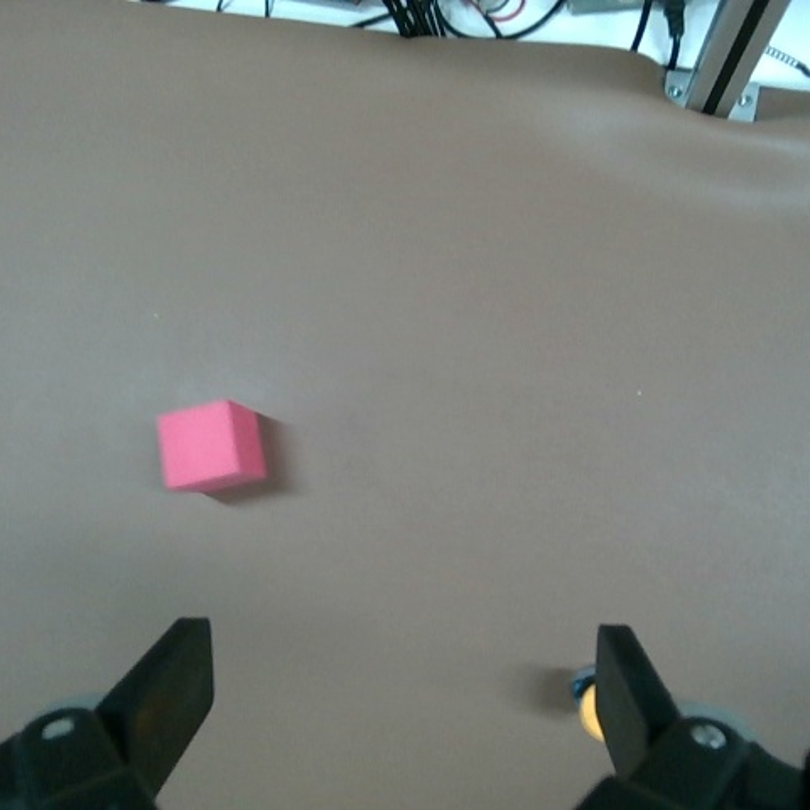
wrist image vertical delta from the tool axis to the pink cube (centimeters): up 0.9
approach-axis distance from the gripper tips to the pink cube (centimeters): 34.1
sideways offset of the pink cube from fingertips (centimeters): left 17.2
